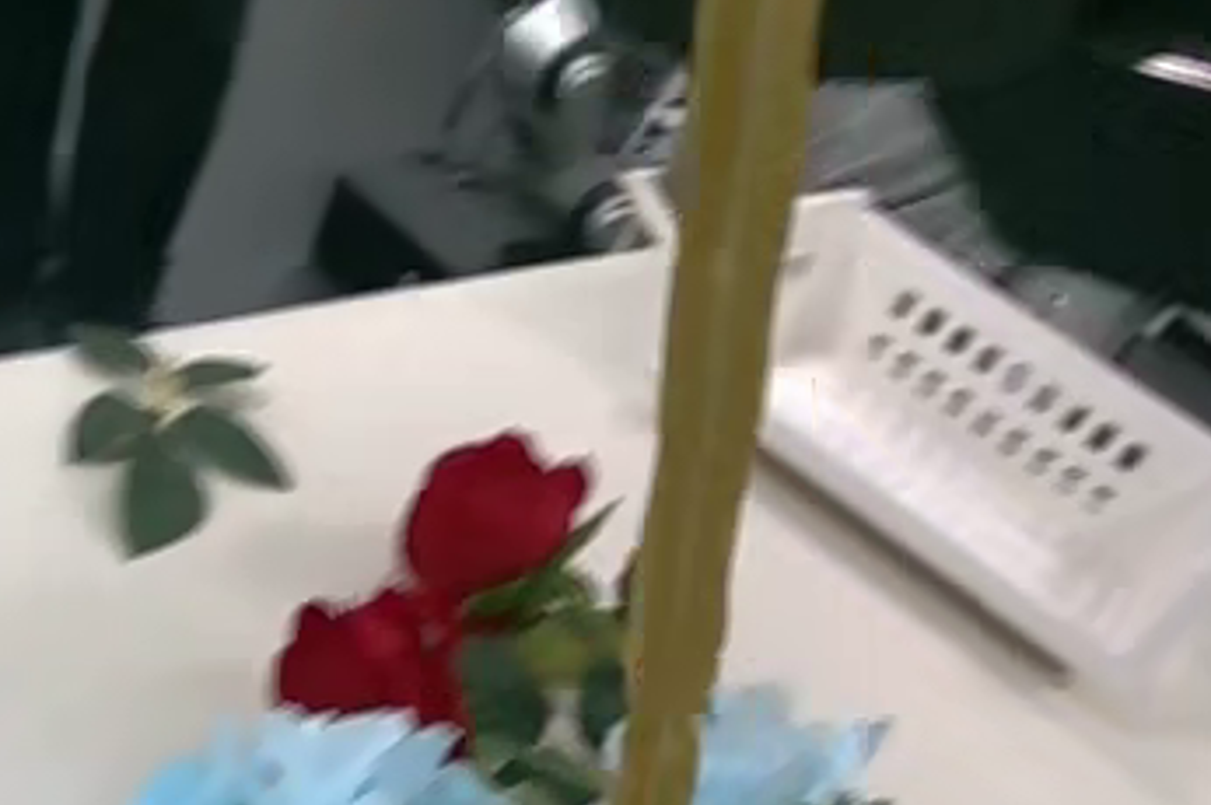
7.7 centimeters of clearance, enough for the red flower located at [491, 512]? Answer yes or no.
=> yes
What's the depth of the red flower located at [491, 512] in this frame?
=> 53.9 centimeters
